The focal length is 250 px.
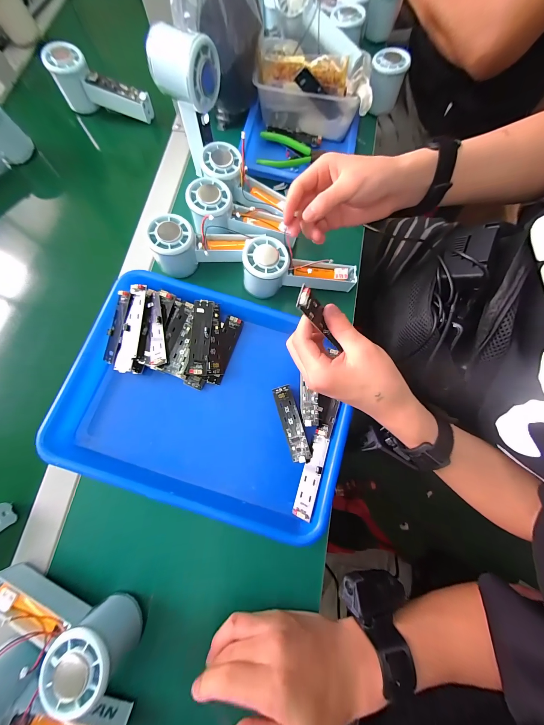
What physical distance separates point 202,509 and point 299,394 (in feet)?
0.548

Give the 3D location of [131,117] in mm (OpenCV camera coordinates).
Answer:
(-240, -419, 425)

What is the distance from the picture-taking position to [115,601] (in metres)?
0.258

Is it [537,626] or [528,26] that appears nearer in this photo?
[537,626]

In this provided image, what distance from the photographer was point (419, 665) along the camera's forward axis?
0.235 meters

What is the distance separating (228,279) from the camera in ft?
1.186

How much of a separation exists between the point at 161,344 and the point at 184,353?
0.028 meters

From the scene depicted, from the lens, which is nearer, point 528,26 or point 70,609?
point 70,609

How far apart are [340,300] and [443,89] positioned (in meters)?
0.629

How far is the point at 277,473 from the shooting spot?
30.8 cm

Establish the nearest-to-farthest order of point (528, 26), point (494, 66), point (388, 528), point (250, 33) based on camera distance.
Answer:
1. point (250, 33)
2. point (528, 26)
3. point (494, 66)
4. point (388, 528)

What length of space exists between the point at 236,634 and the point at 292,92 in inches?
26.03

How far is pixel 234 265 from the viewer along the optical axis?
0.359 m

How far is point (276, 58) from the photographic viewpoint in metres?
0.351

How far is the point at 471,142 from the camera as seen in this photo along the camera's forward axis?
0.267 meters

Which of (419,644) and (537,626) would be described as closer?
(537,626)

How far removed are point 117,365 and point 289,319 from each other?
0.724 feet

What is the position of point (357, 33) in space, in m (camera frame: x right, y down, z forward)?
(0.141, -0.544, 0.410)

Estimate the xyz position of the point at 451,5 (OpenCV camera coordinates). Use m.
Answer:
(0.301, -0.601, 0.418)

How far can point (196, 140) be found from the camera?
36.7cm

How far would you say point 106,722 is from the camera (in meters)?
0.228

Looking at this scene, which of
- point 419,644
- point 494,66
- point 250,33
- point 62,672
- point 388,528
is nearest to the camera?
point 62,672

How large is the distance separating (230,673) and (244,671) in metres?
0.012
